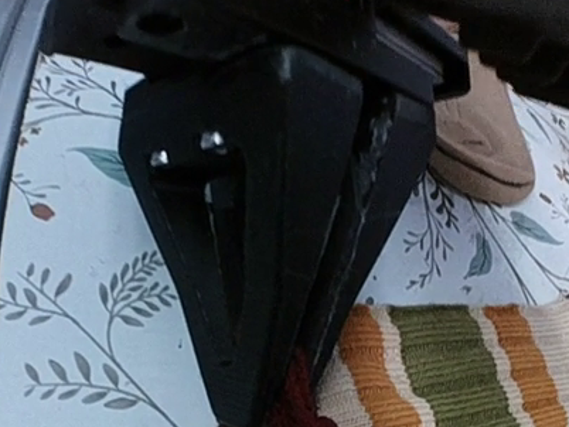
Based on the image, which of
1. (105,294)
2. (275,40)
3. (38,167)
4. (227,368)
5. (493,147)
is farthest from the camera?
(493,147)

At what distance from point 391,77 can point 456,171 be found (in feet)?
0.360

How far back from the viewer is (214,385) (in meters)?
0.104

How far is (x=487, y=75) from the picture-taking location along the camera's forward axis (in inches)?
10.40

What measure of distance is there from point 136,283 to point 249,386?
5.4 cm

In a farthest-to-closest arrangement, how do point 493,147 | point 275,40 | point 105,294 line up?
point 493,147
point 105,294
point 275,40

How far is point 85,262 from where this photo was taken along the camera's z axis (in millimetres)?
132

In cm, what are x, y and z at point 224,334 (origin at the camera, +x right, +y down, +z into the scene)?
(-1.4, 2.8, 10.8)

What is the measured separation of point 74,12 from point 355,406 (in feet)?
0.364

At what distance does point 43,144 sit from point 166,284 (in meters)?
0.072

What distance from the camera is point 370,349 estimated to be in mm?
127

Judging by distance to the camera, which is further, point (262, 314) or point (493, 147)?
point (493, 147)

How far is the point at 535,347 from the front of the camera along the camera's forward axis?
14.5 centimetres

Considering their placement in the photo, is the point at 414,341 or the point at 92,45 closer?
the point at 92,45

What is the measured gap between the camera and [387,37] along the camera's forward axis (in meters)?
0.098

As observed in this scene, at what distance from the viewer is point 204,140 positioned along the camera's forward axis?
9.5cm

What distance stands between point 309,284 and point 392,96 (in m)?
0.042

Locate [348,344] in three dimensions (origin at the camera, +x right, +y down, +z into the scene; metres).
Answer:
(0.018, 0.035, 0.126)

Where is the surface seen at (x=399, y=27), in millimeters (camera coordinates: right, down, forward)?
(27, -44, 106)

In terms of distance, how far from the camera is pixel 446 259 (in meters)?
0.172

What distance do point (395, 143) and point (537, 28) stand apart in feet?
0.148

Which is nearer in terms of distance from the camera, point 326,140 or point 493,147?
point 326,140

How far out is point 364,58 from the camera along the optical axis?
0.292ft
